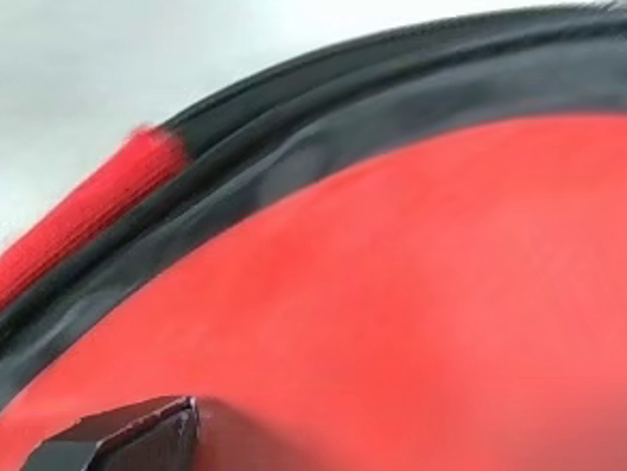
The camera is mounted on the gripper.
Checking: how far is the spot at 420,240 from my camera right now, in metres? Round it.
About 0.11m
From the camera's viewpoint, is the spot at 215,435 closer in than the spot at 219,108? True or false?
True
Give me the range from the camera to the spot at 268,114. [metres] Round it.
About 0.12m
